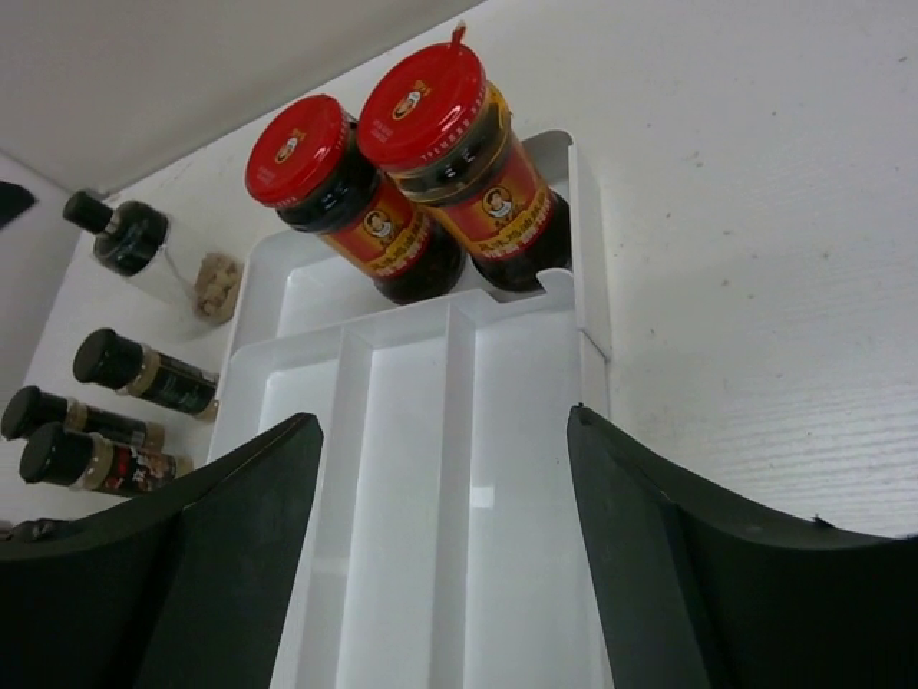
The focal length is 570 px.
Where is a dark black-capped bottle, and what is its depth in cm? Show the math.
Location: (59, 455)
Endpoints: (102, 491), (109, 440)
Span in the image = √((109 − 102)² + (491 − 440)²) = 51 px
Actual span ≈ 3.5 cm
Distance = focal length × actual span ÷ span in the image = 570 × 3.5 ÷ 51 = 39.1 cm
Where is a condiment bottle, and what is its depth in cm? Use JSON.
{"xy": [435, 121], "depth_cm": 23.5}
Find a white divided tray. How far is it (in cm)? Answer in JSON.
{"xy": [445, 574], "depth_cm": 27.8}
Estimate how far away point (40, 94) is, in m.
0.648
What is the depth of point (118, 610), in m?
0.063
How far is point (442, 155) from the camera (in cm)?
24.0
